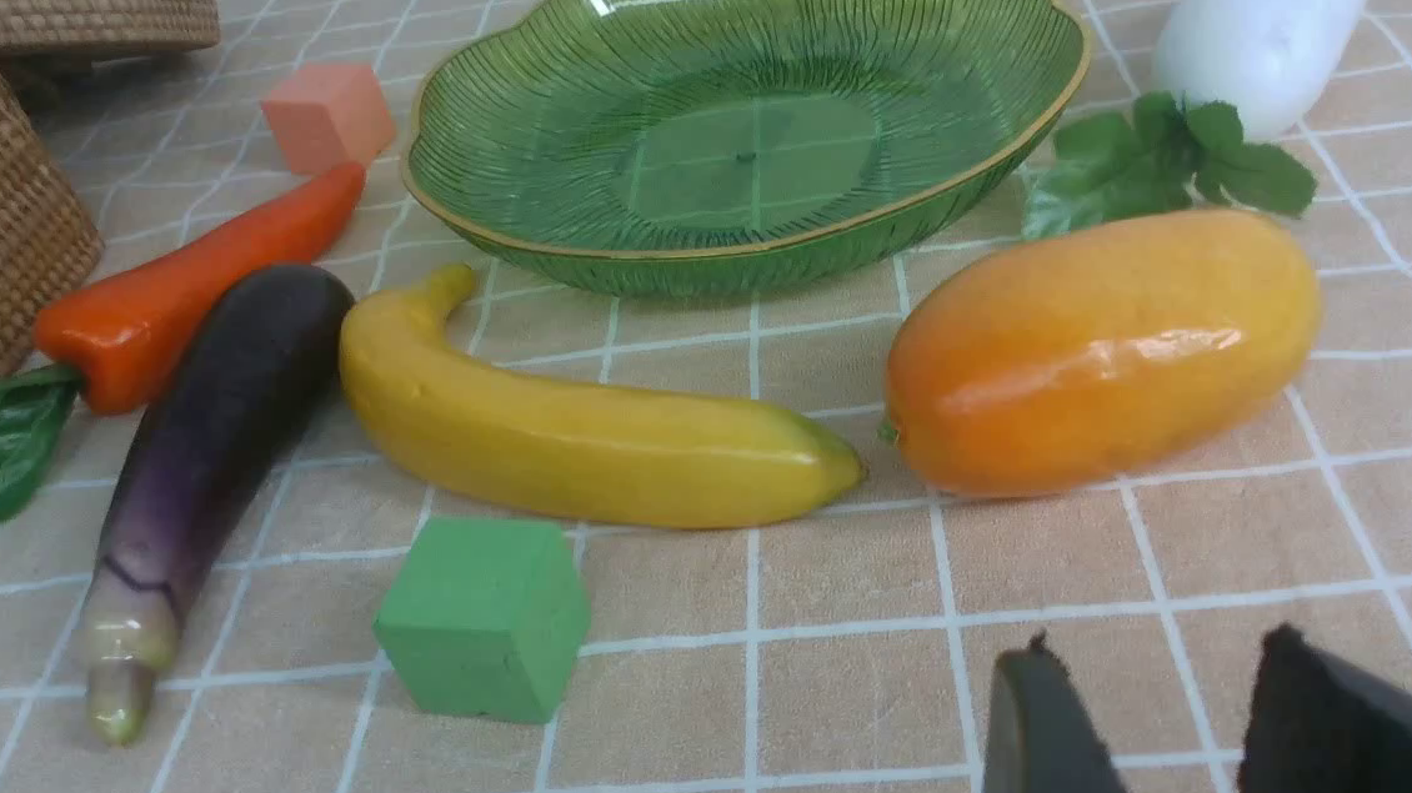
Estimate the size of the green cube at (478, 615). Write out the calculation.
Actual size ≈ 5.1 cm
Endpoints: (381, 605), (587, 628)
Size in pixels = sqrt((587 - 381)^2 + (628 - 605)^2) = 207 px
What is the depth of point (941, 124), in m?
0.440
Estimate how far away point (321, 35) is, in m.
0.630
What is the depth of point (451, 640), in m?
0.253
